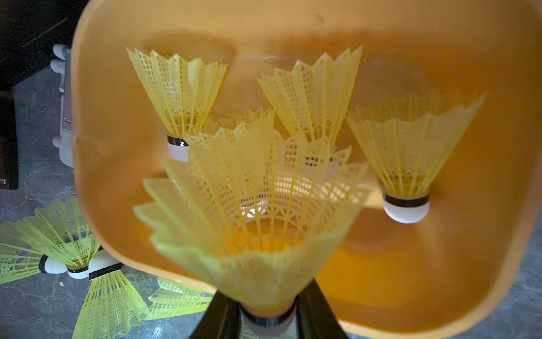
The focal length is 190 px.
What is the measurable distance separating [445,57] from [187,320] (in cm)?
30.3

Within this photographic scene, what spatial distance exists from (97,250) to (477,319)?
0.297 metres

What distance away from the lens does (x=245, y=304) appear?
0.060 m

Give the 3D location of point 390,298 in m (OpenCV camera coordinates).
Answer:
(0.072, 0.072, 0.111)

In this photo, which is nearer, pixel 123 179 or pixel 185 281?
pixel 185 281

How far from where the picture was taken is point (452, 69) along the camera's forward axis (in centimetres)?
10.9

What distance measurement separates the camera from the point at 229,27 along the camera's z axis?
0.420ft

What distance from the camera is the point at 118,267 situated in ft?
0.665

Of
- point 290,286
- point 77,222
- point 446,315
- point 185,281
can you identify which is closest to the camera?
point 290,286

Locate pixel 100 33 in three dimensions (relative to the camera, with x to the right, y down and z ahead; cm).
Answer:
(-10.5, -7.7, 11.9)

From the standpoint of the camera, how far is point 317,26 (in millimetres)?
117

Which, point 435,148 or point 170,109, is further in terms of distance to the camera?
point 170,109

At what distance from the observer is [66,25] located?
0.167 m

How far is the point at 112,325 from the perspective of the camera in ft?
0.564

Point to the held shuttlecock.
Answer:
(251, 223)

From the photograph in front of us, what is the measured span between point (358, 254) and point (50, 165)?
34.0cm

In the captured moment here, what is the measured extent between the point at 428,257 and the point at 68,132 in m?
0.304

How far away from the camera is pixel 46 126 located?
0.710ft
